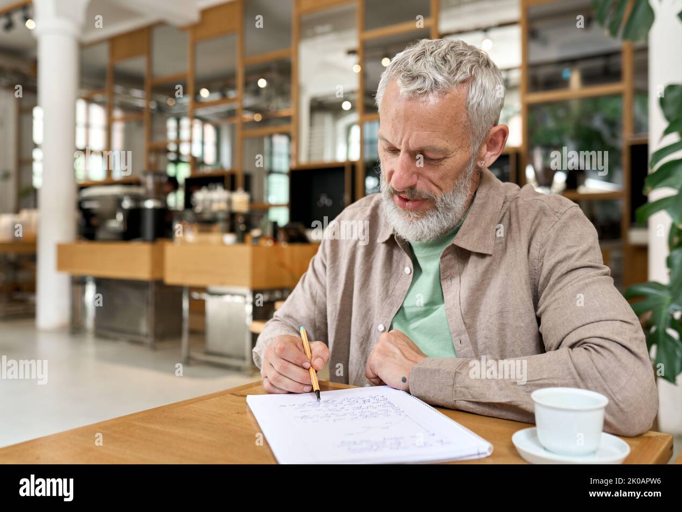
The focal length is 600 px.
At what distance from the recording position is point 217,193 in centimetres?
511

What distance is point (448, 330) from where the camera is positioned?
4.38 feet

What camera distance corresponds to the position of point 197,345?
213 inches

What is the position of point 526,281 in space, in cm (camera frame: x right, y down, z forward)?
(40, 5, 128)

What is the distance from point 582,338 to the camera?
1059 mm

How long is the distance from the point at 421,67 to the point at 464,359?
619mm

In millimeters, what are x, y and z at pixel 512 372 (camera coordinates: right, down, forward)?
(295, 200, 1031)

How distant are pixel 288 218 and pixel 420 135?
6.29 m

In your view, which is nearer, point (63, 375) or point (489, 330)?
point (489, 330)

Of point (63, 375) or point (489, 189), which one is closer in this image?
point (489, 189)

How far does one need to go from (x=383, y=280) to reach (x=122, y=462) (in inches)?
31.8

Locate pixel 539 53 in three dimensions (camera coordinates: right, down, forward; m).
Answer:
(1.87, -1.91, 5.65)

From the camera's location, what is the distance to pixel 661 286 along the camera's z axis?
2400 mm

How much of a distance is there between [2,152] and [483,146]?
45.3 ft

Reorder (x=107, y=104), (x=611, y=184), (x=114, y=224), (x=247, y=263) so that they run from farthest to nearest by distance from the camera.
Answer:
(x=107, y=104), (x=114, y=224), (x=611, y=184), (x=247, y=263)

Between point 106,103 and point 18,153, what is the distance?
4.29 m

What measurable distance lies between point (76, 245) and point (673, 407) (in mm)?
5576

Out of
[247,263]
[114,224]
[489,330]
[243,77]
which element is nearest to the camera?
[489,330]

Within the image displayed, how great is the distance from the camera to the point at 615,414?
93 cm

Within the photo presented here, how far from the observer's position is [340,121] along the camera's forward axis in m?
6.98

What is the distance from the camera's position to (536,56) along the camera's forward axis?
5670mm

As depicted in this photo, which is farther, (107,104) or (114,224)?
(107,104)

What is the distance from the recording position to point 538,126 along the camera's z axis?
18.6ft
